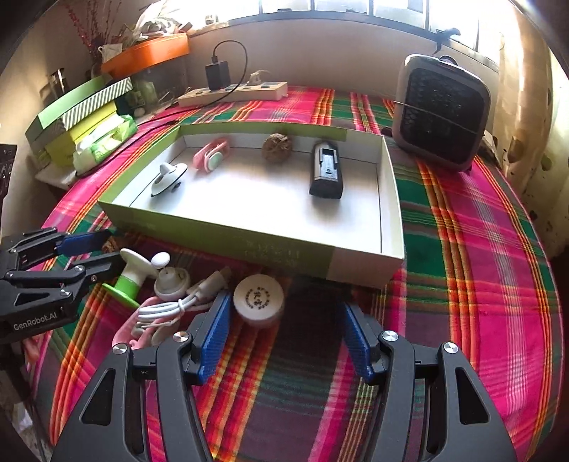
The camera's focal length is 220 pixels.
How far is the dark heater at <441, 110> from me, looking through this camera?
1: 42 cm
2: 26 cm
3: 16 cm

3

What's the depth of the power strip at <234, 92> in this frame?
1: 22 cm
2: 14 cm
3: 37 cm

3

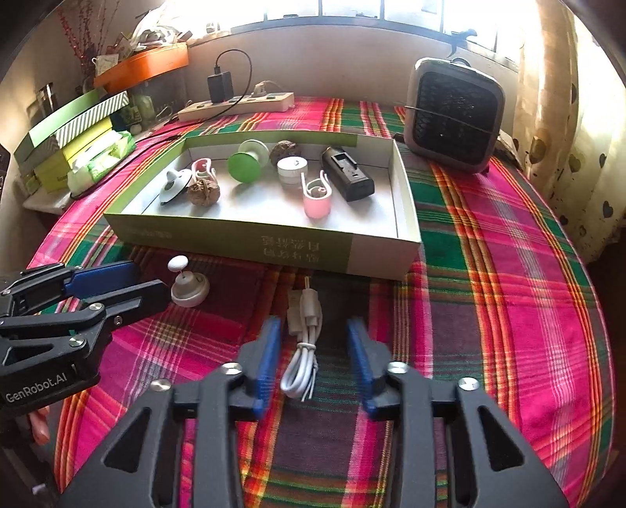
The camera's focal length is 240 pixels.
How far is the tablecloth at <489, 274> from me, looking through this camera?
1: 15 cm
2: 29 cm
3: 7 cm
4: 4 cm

1

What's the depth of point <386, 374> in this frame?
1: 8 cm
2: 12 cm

1

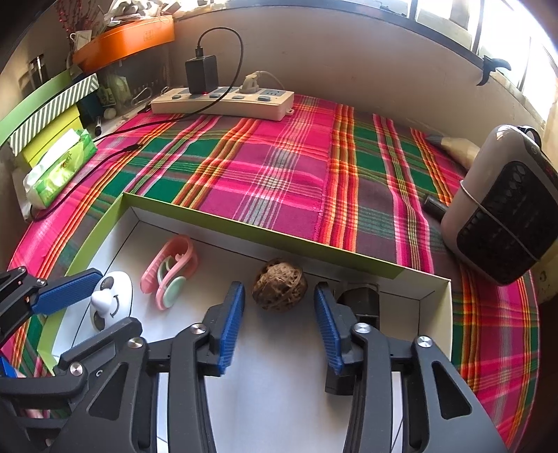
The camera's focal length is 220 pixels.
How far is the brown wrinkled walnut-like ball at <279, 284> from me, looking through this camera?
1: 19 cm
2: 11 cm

2

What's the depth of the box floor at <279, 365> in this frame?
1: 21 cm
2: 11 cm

2

